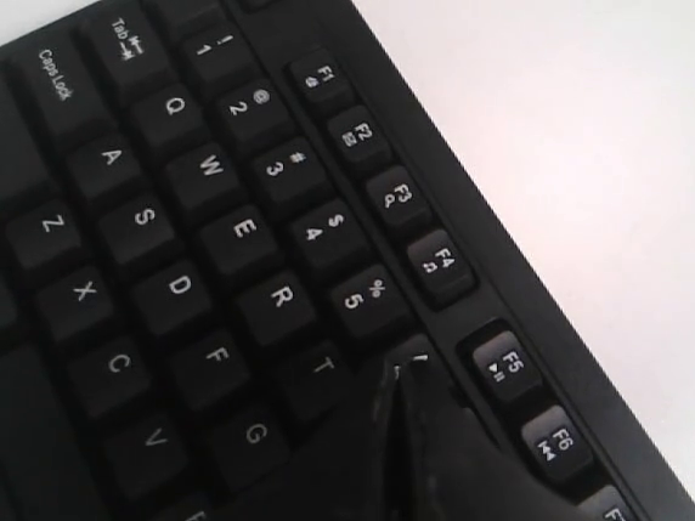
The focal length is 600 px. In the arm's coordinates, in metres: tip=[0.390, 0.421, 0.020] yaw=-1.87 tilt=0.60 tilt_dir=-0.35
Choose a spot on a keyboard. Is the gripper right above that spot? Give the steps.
Keyboard: at (241, 217)
Going straight down, the gripper lands at: (392, 433)
Gap right in the picture ≈ -0.036 m
Gap up in the picture ≈ 0.050 m
Picture right, in the arm's axes = (cos(yaw), sin(yaw)) = (cos(-1.87), sin(-1.87)) = (-0.295, -0.956)
Picture up, in the arm's axes = (-sin(yaw), cos(yaw)) = (0.956, -0.295)
Move = gap right × picture right + gap up × picture up = -0.036 × (-0.295, -0.956) + 0.050 × (0.956, -0.295) = (0.058, 0.020) m
Goal = tip + move = (0.390, 0.421) + (0.058, 0.020) = (0.448, 0.441) m
Length of the move = √(0.058² + 0.020²) = 0.061 m
Lined up (within 0.02 m)? 0.061 ≥ 0.02, so no
